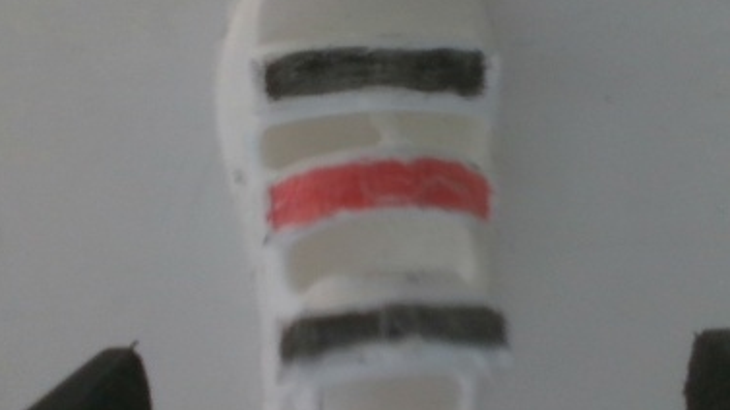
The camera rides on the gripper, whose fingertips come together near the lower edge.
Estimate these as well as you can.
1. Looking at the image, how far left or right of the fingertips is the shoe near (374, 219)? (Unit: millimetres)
8 to the left
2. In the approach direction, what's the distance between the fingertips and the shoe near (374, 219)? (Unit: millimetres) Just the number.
36
